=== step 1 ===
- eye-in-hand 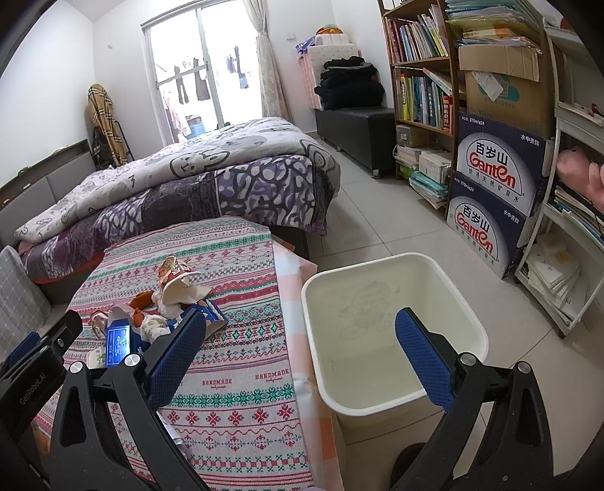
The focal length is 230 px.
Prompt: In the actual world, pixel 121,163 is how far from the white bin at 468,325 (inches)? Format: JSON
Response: {"result_in": 120.0}

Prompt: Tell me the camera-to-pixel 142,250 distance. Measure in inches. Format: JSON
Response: {"result_in": 19.8}

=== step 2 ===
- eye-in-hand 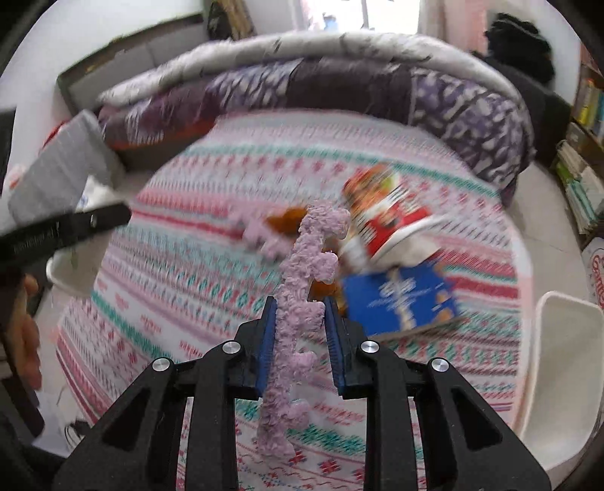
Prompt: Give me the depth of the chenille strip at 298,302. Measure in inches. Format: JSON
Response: {"result_in": 4.7}

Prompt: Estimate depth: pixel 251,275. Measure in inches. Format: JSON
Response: {"result_in": 8.9}

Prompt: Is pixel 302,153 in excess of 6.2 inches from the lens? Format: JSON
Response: {"result": true}

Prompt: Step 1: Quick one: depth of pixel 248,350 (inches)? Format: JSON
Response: {"result_in": 10.6}

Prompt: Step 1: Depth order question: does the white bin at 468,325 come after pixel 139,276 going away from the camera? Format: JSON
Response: {"result": false}

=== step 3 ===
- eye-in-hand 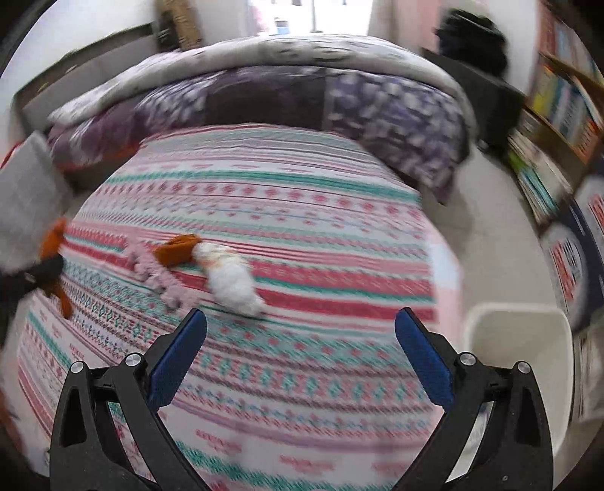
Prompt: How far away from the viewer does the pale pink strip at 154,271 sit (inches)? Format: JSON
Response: {"result_in": 8.1}

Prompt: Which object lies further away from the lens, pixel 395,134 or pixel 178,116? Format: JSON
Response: {"result": "pixel 178,116"}

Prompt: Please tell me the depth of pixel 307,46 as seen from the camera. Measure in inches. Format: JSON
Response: {"result_in": 14.3}

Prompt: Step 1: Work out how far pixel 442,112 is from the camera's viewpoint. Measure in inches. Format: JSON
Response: {"result_in": 27.4}

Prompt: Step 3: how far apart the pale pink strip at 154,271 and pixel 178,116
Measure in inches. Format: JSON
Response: {"result_in": 16.2}

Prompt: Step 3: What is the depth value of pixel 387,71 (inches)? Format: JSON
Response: {"result_in": 13.6}

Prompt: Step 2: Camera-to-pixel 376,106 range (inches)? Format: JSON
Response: {"result_in": 15.0}

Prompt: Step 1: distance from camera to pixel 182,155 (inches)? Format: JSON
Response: {"result_in": 26.3}

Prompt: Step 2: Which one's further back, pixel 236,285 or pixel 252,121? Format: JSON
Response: {"result": "pixel 252,121"}

